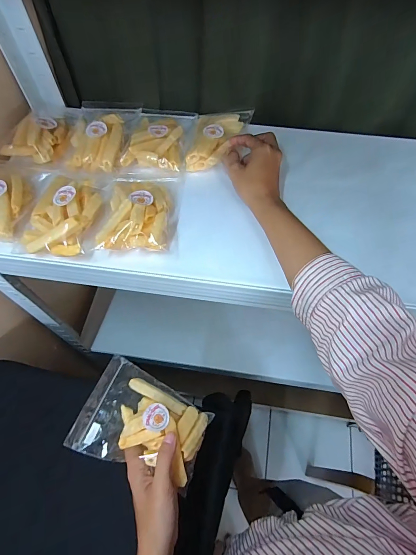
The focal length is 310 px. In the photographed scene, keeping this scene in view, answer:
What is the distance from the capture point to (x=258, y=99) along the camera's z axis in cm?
47.0

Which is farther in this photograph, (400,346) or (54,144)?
(54,144)

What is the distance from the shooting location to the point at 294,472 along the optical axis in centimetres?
111.6

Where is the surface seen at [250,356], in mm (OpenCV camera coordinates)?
(110, 200, 784)

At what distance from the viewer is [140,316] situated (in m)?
0.826

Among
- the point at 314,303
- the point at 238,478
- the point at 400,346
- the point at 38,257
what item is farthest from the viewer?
the point at 238,478

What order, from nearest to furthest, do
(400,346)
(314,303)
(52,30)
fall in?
1. (400,346)
2. (314,303)
3. (52,30)

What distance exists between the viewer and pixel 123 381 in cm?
35.2

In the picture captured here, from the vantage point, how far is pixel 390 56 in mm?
413

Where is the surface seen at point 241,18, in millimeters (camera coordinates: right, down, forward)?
(43, -335, 397)

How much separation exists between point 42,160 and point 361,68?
461mm

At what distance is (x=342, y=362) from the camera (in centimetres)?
27.7

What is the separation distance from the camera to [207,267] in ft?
1.273

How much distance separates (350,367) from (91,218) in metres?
0.329

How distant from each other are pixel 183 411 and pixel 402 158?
0.473 m

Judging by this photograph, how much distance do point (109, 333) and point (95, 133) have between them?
1.638 feet

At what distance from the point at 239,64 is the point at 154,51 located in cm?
12.5

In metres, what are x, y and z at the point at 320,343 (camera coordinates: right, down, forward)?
(0.111, 0.065, 0.303)

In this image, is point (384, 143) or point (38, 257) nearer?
point (38, 257)

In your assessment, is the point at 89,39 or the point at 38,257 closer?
the point at 38,257

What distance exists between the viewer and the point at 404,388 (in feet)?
0.801

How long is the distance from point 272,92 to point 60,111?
1.147 feet

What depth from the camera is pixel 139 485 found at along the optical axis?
0.315 m
